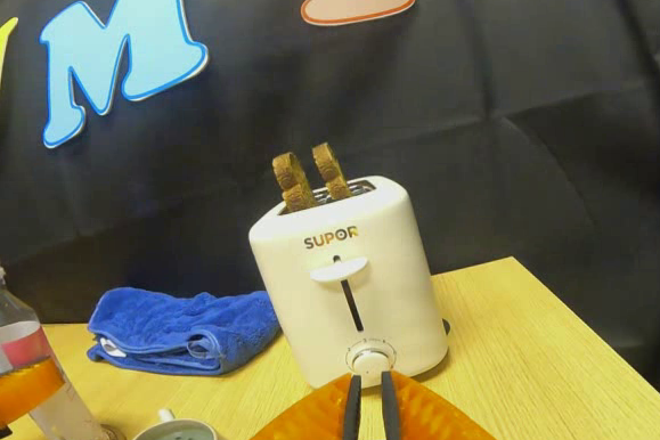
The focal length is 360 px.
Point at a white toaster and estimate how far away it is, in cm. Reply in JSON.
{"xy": [336, 250], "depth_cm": 23.1}
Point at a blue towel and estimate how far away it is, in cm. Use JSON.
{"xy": [164, 335], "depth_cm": 37.4}
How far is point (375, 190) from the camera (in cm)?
27.2
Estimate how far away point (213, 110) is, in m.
0.44
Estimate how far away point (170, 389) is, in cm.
29.1
